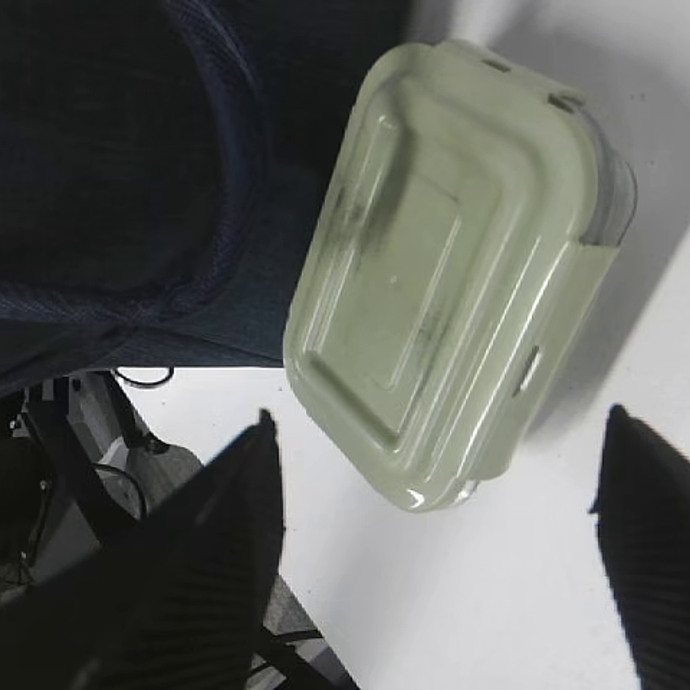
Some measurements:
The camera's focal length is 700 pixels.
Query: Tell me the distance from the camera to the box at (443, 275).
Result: Depth: 8.6 inches.
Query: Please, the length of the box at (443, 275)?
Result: That's around 5.7 inches.
